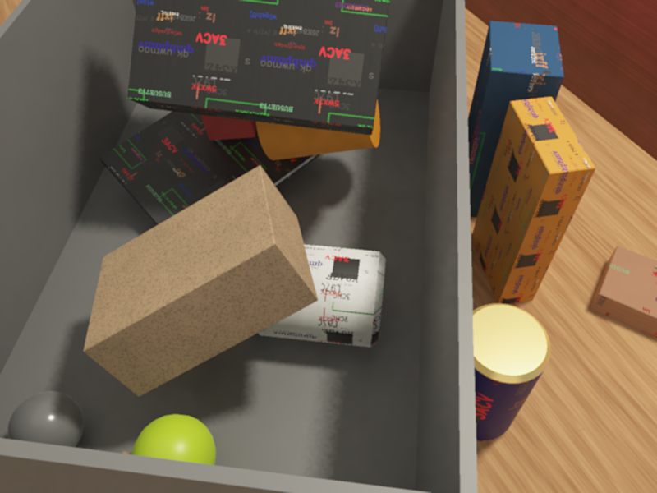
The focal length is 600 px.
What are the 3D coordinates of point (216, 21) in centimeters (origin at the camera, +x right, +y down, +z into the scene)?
(-9.7, -19.5, 52.0)

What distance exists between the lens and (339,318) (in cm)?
51.1

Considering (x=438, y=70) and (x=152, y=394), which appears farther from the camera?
(x=438, y=70)

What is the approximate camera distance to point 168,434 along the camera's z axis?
17.67 inches

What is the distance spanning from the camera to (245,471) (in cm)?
28.4

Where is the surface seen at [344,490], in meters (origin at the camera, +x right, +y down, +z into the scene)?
(0.007, 0.113, 0.278)

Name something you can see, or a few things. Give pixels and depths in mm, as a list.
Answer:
- can [505,365]: 424 mm
- ball [48,420]: 470 mm
- box [529,198]: 494 mm

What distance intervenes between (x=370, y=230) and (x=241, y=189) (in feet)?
0.696

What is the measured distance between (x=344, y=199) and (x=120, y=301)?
0.308 metres

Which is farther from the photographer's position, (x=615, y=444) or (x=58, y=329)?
(x=58, y=329)

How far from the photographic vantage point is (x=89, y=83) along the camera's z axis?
26.22 inches

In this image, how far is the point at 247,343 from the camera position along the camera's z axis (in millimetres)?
571

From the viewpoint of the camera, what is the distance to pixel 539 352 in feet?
1.412

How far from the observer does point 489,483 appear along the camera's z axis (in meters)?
0.493

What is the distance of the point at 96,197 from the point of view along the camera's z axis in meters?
0.690

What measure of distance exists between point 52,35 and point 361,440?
48.2cm

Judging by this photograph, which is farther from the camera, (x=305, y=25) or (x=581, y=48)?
(x=581, y=48)

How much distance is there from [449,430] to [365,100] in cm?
29.8
